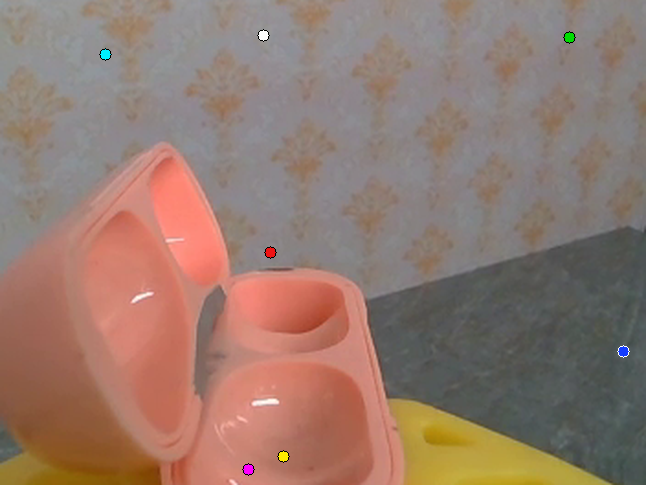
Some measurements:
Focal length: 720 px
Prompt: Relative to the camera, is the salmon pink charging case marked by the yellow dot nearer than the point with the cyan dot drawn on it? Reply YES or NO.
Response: YES.

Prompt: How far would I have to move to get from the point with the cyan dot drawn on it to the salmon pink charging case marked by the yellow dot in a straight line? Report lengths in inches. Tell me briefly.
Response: Estimated: 17.5 in.

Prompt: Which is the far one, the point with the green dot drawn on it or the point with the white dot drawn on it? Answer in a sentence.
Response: The point with the green dot drawn on it is the more distant one.

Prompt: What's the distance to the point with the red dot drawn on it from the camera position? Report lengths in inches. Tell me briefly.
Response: About 24.1 in from the camera.

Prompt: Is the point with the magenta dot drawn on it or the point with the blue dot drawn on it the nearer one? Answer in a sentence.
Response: The closer one is the point with the magenta dot drawn on it.

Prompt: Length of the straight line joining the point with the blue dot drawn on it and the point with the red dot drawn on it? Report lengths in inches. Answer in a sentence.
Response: It's about 12.4 in.

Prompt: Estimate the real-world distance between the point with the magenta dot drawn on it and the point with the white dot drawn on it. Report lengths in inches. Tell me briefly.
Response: Close to 19.2 in.

